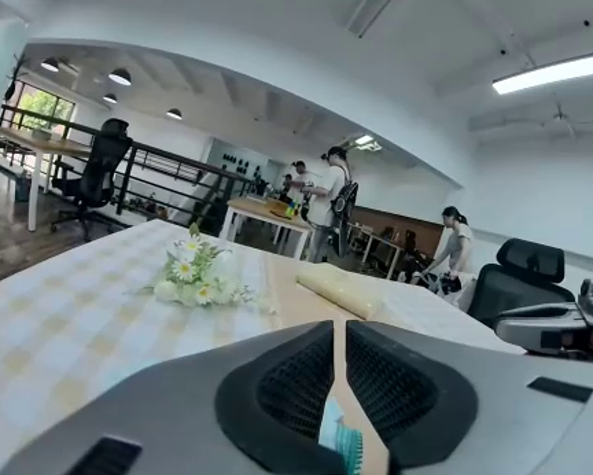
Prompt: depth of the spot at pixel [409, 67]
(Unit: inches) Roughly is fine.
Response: 95 in

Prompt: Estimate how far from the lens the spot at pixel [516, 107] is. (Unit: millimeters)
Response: 1722 mm

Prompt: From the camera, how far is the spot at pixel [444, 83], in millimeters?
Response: 2364 mm

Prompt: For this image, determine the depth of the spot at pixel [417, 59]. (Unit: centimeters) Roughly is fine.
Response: 218 cm

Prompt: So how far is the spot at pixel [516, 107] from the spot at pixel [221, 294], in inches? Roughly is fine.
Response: 167 in

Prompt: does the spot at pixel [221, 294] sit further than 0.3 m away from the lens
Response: yes

